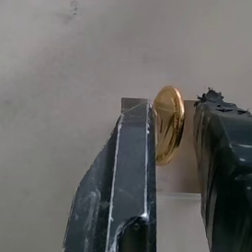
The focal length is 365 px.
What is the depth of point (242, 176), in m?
0.065
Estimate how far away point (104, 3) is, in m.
0.162
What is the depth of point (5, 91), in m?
0.145
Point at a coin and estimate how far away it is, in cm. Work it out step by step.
Location: (168, 122)
Endpoints: (167, 86), (171, 160)
Apparent size = √((171 − 167)² + (160 − 86)²) = 74 px
True size ≈ 2.1 cm
Depth = focal length × true size / apparent size = 365 × 2.1 / 74 = 10.4 cm
